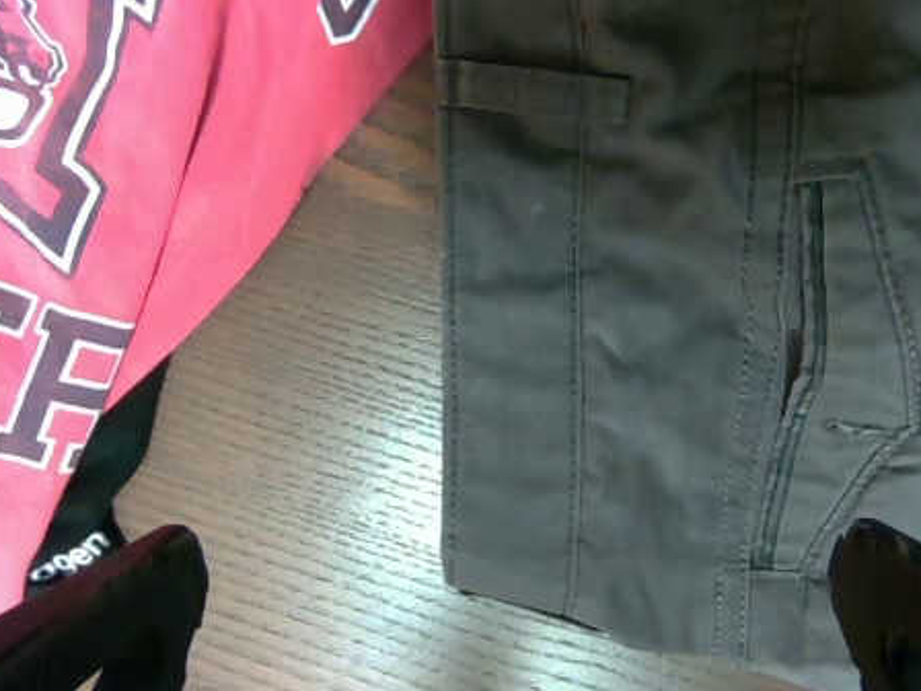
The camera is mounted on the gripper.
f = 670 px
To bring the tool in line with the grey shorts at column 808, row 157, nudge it right.
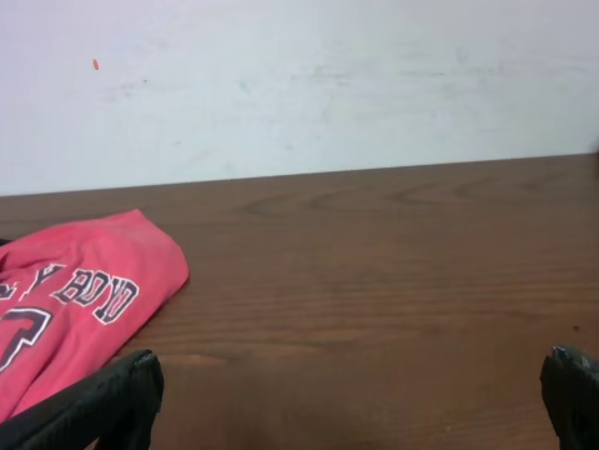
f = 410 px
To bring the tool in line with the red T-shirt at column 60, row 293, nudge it left.
